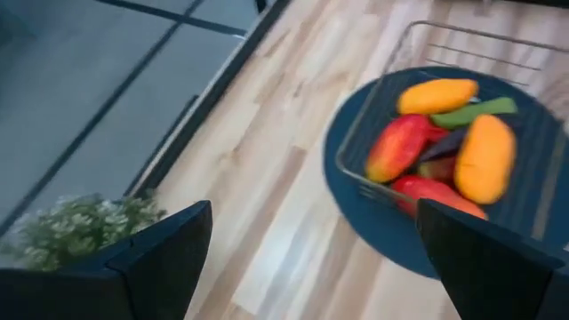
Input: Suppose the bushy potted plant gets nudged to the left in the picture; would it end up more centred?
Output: No.
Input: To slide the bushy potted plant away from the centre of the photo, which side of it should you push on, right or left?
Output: Right.
